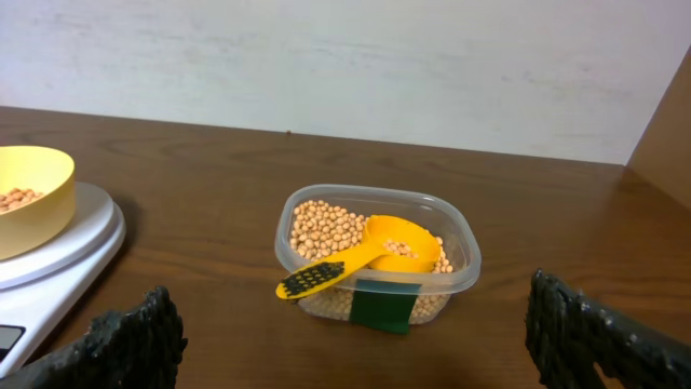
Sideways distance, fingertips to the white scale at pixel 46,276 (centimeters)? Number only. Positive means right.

-22.9

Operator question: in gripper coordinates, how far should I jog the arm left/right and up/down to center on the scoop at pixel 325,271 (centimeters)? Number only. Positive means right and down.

[-1.1, 6.9]

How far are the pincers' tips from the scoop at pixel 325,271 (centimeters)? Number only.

13.2

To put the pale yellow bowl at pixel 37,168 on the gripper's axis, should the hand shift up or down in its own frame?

down

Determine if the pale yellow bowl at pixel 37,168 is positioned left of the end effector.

yes

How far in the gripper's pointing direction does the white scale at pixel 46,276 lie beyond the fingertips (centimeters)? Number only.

14.3

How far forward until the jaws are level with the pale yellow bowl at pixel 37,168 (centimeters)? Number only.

21.7

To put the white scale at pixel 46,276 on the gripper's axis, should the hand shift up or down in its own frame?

down

